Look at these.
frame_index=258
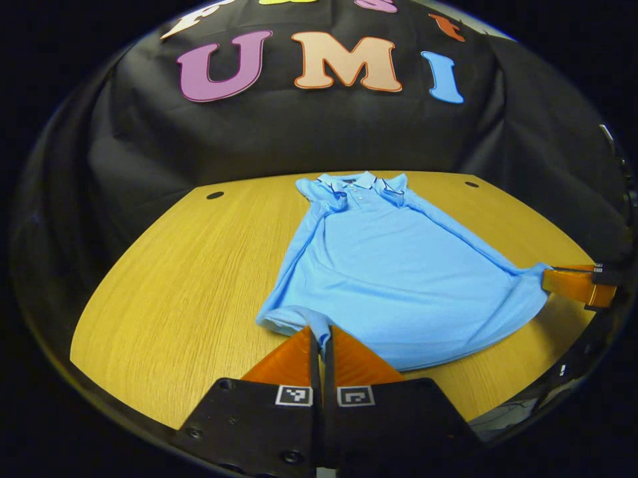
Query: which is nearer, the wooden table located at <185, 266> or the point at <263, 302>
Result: the point at <263, 302>
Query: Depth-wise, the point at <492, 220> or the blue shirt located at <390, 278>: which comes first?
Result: the blue shirt located at <390, 278>
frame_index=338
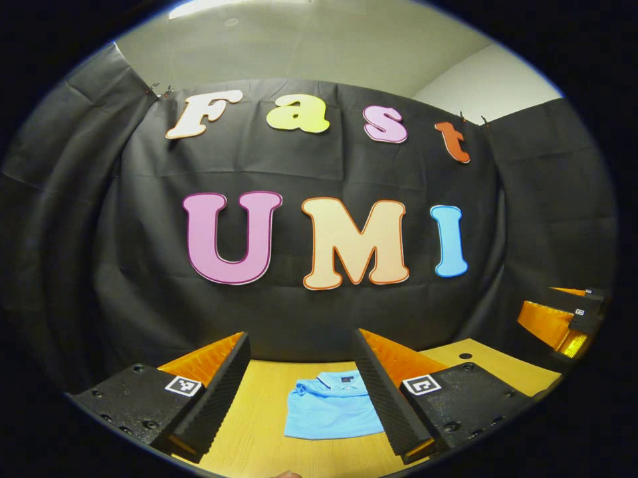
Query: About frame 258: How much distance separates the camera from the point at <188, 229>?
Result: around 37.8 centimetres
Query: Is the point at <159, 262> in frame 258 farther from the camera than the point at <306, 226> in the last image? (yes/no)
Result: no
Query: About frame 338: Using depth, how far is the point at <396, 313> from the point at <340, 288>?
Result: around 20.7 centimetres
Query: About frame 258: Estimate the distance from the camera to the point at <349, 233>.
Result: around 33.4 centimetres
